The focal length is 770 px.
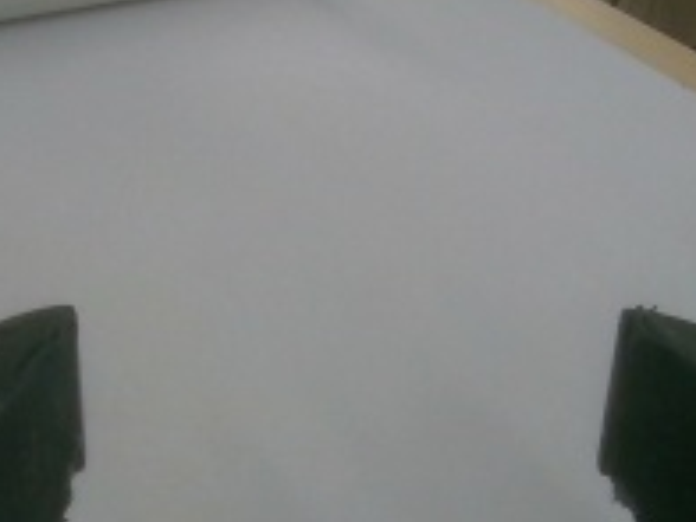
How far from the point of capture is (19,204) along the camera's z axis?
0.26 metres

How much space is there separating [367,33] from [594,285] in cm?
18.8

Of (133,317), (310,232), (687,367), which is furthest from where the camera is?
(310,232)

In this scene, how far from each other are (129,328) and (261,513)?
7.3 centimetres

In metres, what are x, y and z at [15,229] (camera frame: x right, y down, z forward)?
(-0.113, -0.011, 0.254)

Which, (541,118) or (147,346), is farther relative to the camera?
(541,118)

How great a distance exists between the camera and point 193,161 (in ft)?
0.98

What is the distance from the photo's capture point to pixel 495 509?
0.693 feet

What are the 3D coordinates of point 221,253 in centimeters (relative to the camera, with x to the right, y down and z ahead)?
(-4.4, -0.2, 26.4)

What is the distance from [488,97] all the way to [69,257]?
0.22m

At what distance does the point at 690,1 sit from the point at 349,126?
1.95 metres

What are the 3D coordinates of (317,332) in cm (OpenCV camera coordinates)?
(-1.0, 2.3, 24.7)

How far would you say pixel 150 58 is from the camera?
1.141 feet

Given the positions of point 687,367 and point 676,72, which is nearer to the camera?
point 687,367

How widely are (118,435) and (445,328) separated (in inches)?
4.39

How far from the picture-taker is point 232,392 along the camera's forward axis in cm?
22.3

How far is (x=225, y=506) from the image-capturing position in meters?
0.20

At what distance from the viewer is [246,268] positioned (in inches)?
10.31

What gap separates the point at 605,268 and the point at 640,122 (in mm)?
119

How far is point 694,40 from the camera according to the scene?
7.156 ft

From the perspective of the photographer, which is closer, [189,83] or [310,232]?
[310,232]

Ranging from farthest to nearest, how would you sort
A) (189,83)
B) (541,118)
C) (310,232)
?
(541,118) > (189,83) > (310,232)

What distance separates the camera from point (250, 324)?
0.799ft
